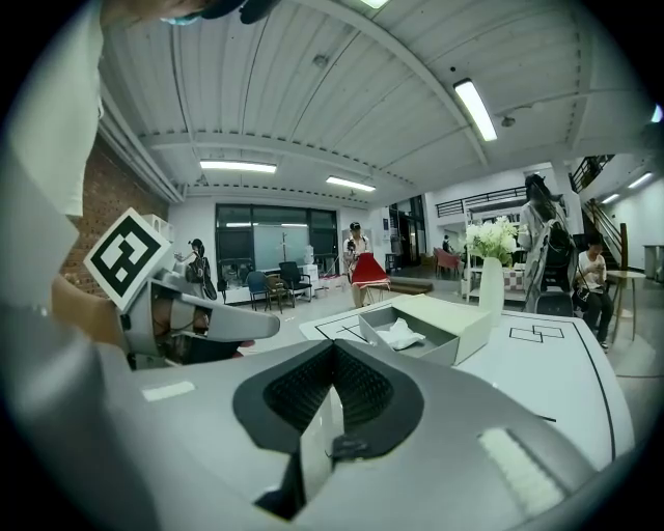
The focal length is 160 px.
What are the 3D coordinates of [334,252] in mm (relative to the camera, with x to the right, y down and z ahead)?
(10, -324, 4991)

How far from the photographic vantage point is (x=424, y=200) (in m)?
4.94

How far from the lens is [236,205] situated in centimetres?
360.8

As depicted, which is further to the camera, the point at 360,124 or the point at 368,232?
the point at 368,232

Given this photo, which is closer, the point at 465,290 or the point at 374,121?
the point at 374,121

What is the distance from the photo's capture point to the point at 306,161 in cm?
263.9

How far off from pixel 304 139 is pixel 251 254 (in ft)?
9.82

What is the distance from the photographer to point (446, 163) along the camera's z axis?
2.52 m

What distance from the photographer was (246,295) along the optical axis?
343.9cm

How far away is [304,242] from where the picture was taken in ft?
14.91

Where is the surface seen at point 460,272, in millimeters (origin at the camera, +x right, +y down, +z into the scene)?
(3733, 286, 3918)

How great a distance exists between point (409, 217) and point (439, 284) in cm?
267.7

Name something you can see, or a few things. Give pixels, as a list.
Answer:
- box (420, 331)

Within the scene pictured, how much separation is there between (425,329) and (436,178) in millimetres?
4170

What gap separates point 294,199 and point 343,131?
2.49 metres

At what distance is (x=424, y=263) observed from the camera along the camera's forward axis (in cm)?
520.7

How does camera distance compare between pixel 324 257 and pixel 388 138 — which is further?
pixel 324 257

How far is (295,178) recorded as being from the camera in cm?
327.6
